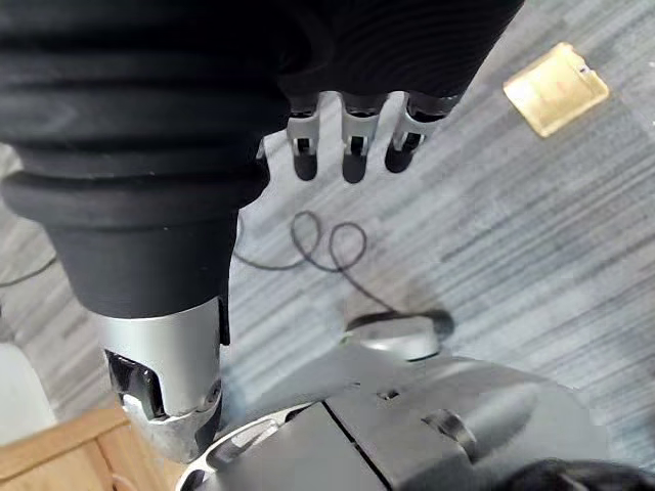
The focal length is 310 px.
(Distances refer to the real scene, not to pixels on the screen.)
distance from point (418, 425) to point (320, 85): 15.6 cm
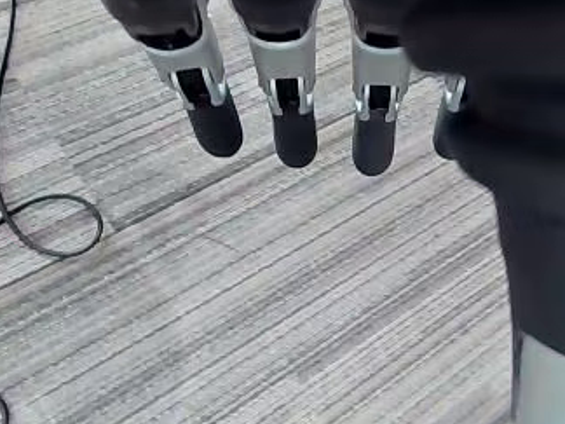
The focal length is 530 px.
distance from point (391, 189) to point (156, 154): 29.4 cm
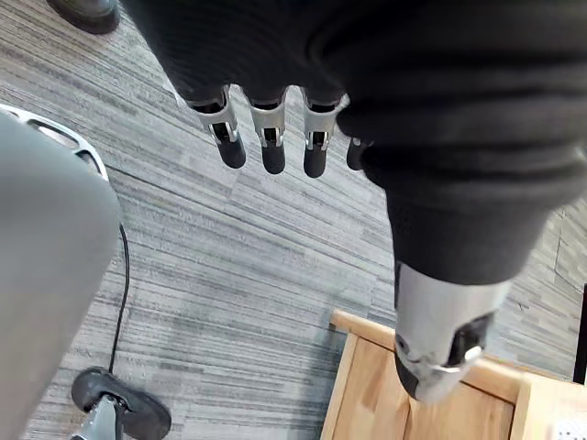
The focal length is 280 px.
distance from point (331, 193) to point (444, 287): 68.8 cm
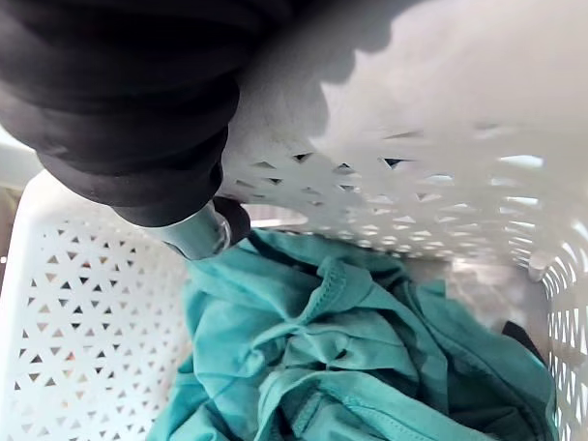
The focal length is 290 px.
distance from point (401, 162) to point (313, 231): 8.8 cm
